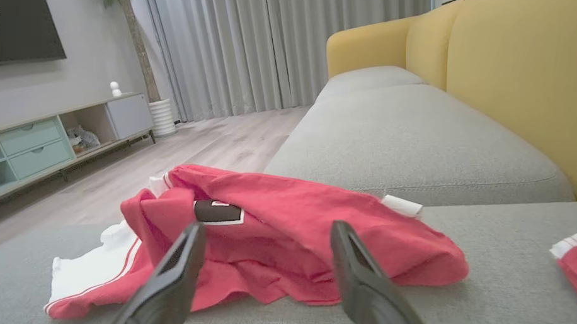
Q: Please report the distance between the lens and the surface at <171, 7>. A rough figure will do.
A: 367 centimeters
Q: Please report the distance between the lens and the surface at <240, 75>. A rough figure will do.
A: 375 centimeters
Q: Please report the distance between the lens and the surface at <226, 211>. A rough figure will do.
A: 24 centimeters
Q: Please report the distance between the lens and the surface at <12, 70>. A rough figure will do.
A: 209 centimeters
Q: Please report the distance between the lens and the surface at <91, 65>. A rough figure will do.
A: 278 centimeters
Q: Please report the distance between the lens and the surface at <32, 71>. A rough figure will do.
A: 224 centimeters
